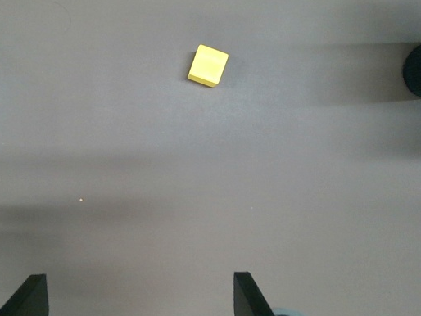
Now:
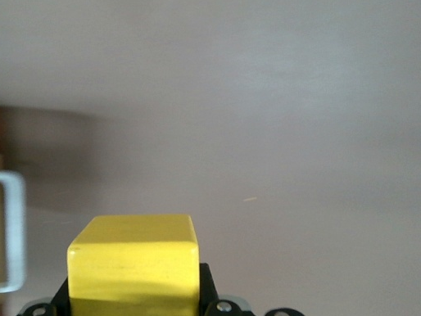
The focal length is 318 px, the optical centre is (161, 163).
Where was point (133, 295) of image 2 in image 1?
out of view
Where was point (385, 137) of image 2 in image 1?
[195, 131]
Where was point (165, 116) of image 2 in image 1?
[2, 130]
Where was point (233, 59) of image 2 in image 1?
[52, 76]
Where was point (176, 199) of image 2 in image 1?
[22, 204]
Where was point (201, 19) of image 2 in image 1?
[22, 45]
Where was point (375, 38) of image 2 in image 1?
[168, 49]
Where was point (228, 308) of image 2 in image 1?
on the gripper
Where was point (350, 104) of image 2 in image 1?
[159, 105]
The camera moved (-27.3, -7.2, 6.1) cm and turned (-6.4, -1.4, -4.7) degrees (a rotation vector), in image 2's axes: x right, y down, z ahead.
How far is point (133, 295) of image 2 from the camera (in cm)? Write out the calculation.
In image 1: out of view, so can't triangulate
Estimated depth ~ 13.5 cm
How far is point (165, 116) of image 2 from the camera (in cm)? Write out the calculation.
In image 1: (2, 130)
Lens distortion: small
With the camera's turn undone = (2, 130) rotated by (6.4, 1.4, 4.7) degrees = (13, 81)
Parallax in x = 13 - 165 = -152 px
Pixels from centre = 13 - 161 = -148 px
Depth = (focal length * move right - pixels from centre * move ahead) / parallax = (318 * (-27.3) - (-148) * 6.1) / (-152) = (-8681.4 - (-902.8)) / (-152) = -7778.6 / (-152) = 51.2 cm
